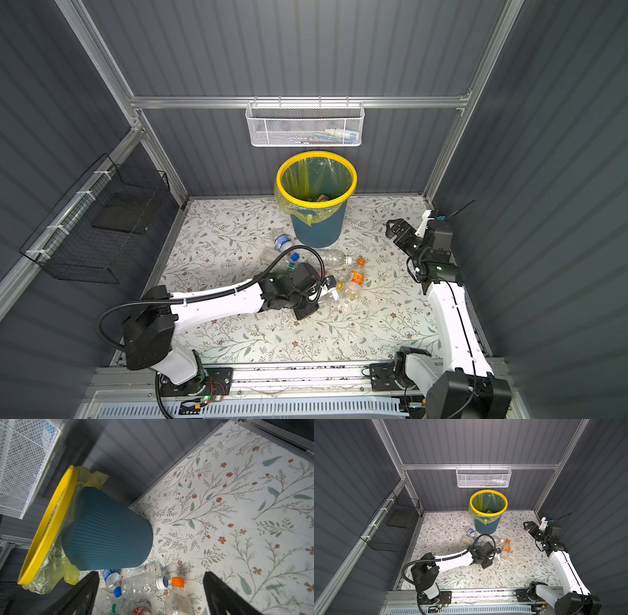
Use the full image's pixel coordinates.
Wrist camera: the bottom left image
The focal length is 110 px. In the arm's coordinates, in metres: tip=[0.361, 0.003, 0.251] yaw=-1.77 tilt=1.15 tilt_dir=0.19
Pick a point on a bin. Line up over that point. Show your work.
Bin: pixel (104, 530)
Where the gripper would land: (217, 581)
Offset right in the image: about -0.177 m
Offset up in the image: about 0.102 m
Image right, in the arm's axes = (cos(yaw), sin(yaw)) = (cos(-1.77), sin(-1.77)) = (-0.198, -0.980)
Image up, in the arm's axes = (-sin(yaw), cos(yaw)) = (0.980, -0.198)
Move = offset right * image right + offset up * image up = -0.177 * (-0.198, -0.980) + 0.102 * (0.980, -0.198) = (0.135, 0.153) m
Target = tip + move = (0.361, 0.003) + (0.135, 0.153) = (0.496, 0.156) m
Length of the move = sqrt(0.135^2 + 0.153^2) = 0.204 m
Lined up before moving (within 0.02 m)? 0.204 >= 0.02, so no
